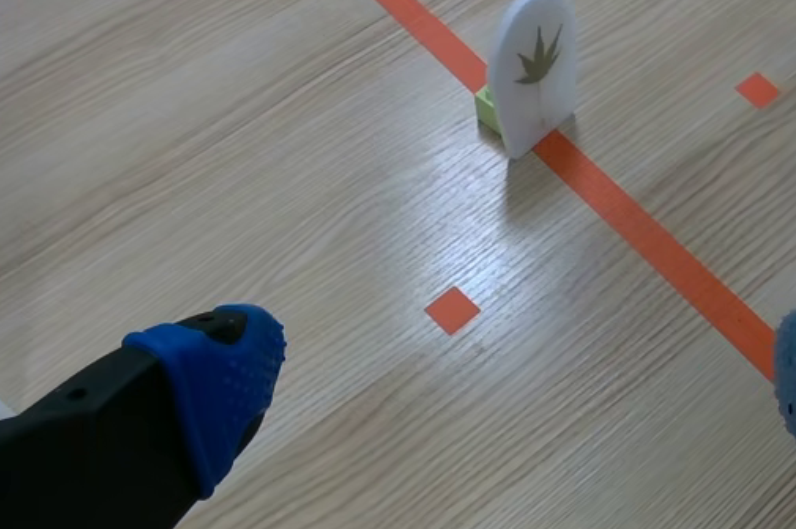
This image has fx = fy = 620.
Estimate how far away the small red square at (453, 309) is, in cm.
31.0
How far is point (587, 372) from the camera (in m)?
0.29
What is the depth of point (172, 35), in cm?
39.9
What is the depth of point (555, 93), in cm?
32.6
